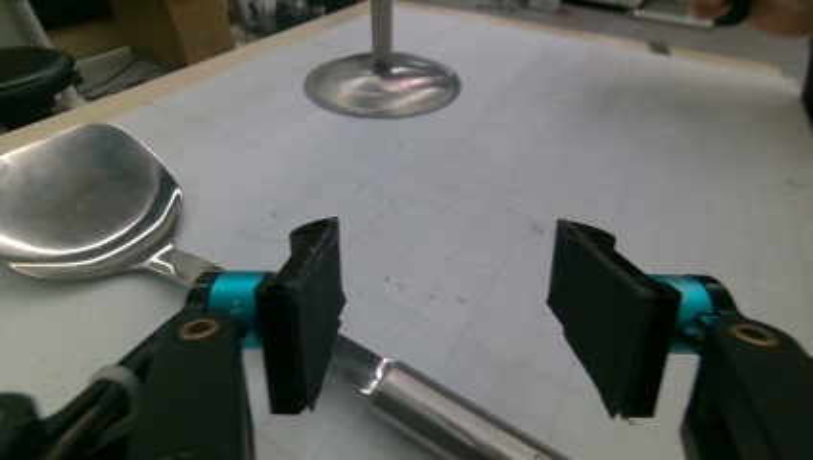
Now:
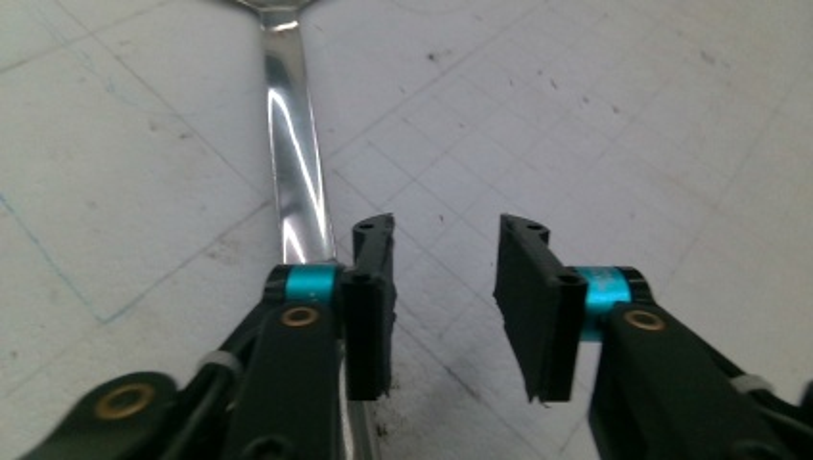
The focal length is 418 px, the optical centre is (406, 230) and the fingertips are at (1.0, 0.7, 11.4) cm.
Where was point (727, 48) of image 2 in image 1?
[552, 217]
